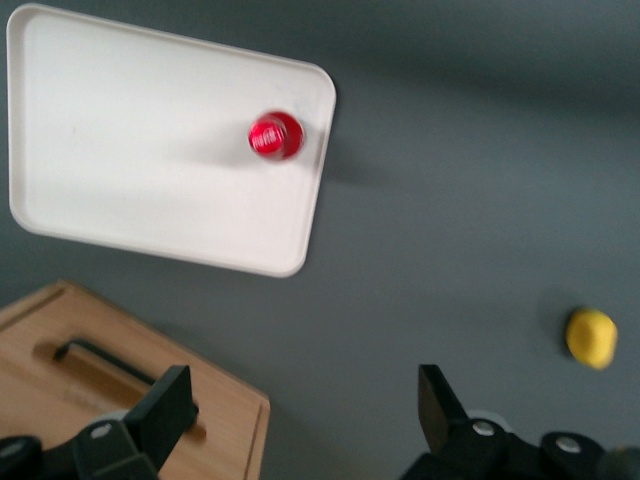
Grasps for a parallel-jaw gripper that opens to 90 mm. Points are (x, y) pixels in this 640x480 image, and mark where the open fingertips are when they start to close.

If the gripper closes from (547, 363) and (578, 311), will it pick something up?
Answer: No

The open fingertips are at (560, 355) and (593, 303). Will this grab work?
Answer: No

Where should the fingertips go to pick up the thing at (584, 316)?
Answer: [[557, 340], [618, 329]]

